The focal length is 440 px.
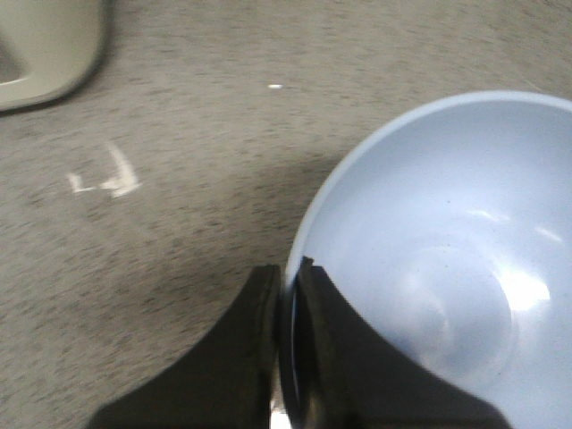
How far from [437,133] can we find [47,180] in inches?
9.05

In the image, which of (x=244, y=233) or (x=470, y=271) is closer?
(x=470, y=271)

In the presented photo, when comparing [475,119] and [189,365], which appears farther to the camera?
[475,119]

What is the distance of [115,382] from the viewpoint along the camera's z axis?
9.32 inches

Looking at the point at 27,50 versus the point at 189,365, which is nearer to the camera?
the point at 189,365

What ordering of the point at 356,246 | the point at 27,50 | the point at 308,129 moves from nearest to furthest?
1. the point at 356,246
2. the point at 27,50
3. the point at 308,129

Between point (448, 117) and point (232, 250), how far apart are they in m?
0.16

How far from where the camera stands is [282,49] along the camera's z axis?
0.31 m

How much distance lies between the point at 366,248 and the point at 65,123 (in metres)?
0.21

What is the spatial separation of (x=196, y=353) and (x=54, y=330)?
0.676 ft

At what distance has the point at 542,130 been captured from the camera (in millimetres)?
143

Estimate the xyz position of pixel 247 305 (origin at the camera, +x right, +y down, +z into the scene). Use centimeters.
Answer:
(-0.9, 2.4, 9.6)

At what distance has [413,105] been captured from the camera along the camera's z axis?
0.31 metres

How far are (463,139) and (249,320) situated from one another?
101 millimetres

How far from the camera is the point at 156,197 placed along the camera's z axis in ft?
0.89

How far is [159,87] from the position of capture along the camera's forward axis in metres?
0.29

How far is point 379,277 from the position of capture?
0.554 ft

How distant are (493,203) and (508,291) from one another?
35mm

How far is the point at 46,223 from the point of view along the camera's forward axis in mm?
260

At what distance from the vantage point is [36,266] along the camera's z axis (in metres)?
0.25

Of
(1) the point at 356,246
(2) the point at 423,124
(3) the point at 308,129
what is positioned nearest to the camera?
(2) the point at 423,124

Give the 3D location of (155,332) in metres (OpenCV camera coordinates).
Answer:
(-0.073, 0.077, 0.247)

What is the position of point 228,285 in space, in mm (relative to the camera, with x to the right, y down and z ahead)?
(-34, 54, 259)
